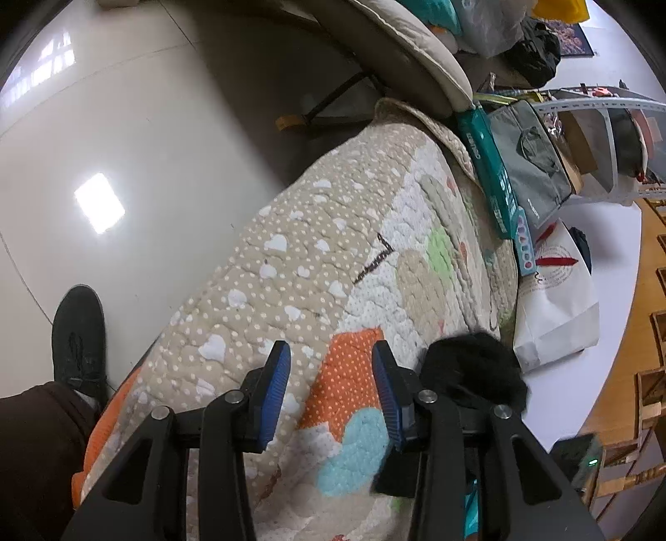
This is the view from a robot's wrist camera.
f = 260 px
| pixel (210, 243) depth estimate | 447 millimeters |
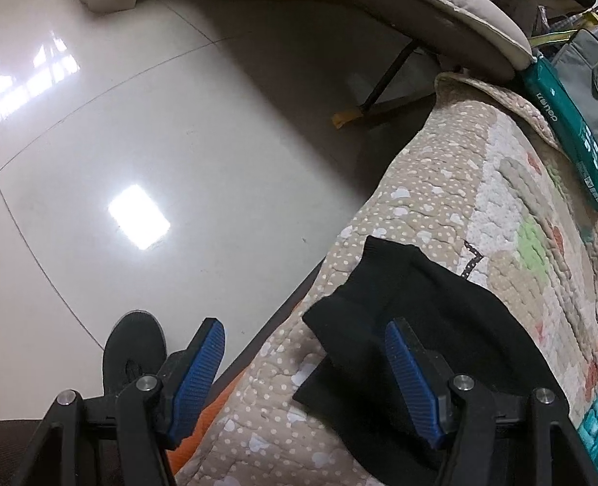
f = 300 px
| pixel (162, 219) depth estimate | 459 millimeters |
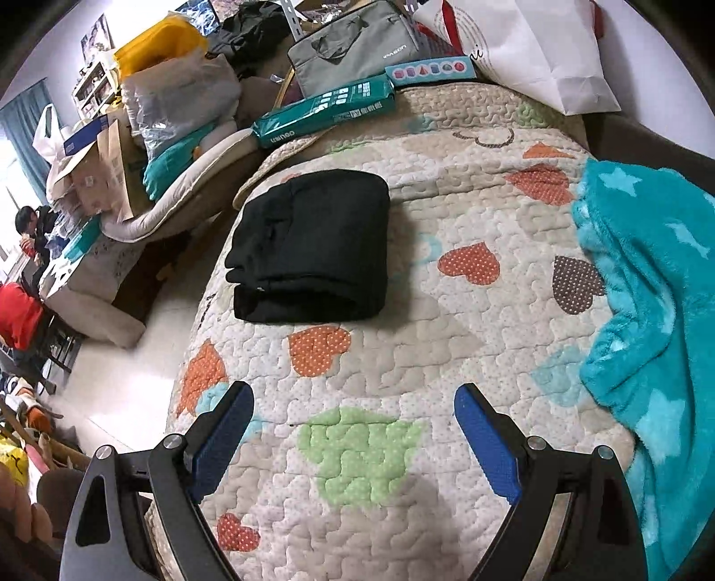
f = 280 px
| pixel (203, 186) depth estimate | 528 millimeters |
